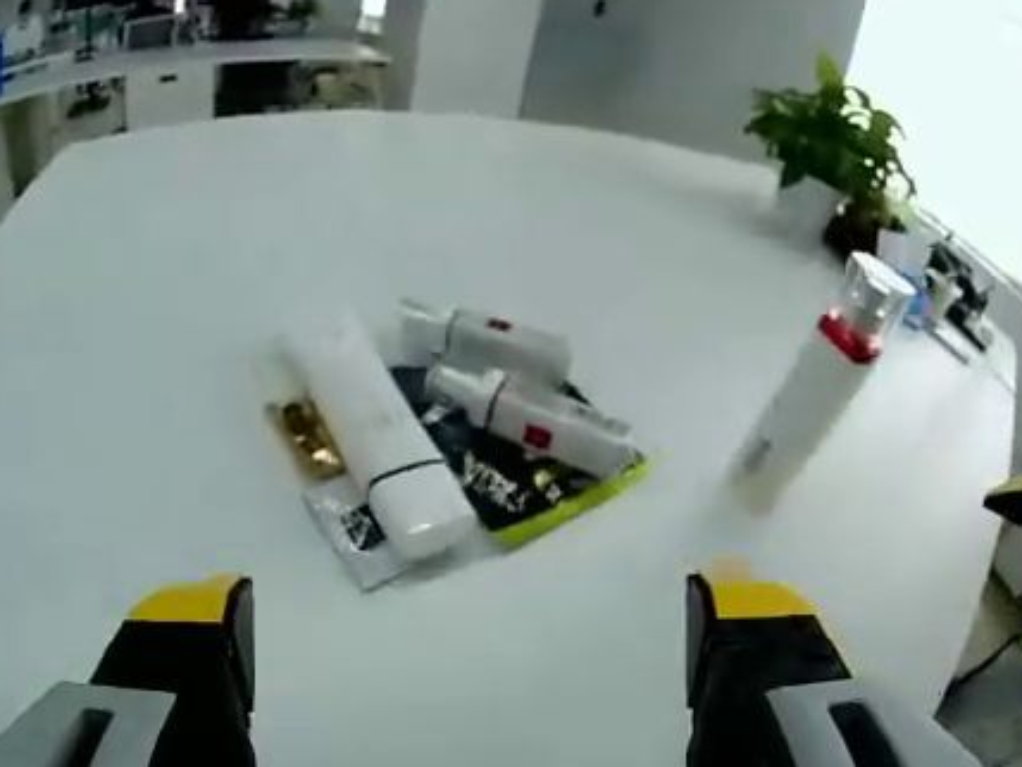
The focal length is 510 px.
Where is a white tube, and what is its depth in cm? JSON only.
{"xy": [415, 496], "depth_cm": 22.1}
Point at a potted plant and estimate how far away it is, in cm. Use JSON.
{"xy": [827, 132], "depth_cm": 68.2}
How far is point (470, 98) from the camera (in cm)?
255.1
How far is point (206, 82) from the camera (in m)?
1.659
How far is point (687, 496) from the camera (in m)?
0.278
